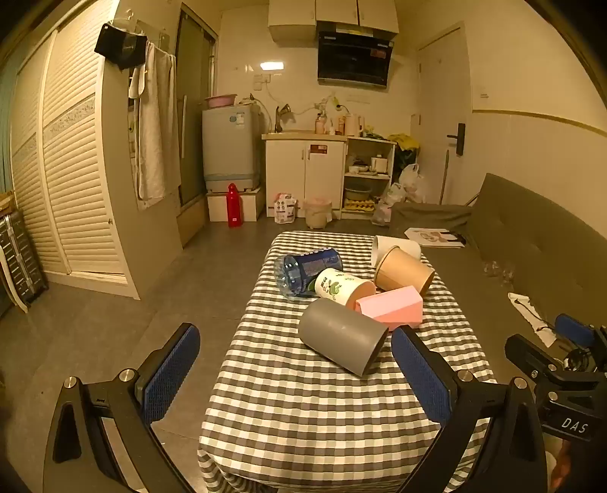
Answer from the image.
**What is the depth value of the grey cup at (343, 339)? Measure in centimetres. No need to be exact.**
25 centimetres.

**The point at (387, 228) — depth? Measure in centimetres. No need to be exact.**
201 centimetres.

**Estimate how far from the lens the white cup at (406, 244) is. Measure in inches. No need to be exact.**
18 inches.

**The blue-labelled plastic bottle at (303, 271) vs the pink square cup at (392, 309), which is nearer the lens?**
The pink square cup.

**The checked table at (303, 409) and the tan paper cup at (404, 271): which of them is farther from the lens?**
The tan paper cup.

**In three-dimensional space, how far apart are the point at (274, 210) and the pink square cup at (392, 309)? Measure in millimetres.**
1845 millimetres.

